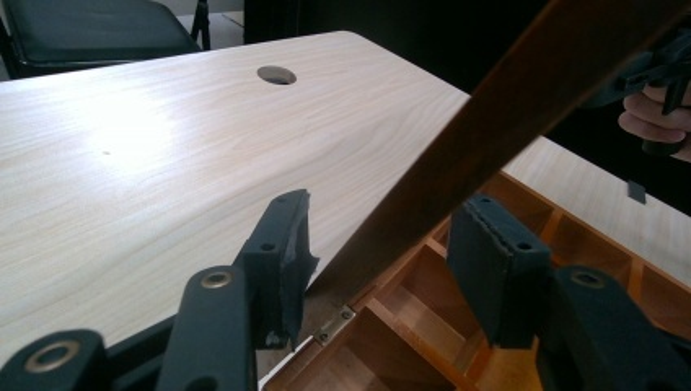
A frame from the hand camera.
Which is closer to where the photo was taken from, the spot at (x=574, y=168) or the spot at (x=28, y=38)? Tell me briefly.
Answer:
The spot at (x=574, y=168) is nearer.
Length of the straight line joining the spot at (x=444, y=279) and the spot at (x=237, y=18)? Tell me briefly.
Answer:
They're about 81.5 inches apart.
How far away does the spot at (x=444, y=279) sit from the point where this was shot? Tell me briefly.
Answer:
Estimated at 9.1 inches.
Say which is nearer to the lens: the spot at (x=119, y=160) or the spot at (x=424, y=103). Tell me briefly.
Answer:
It's the spot at (x=119, y=160).
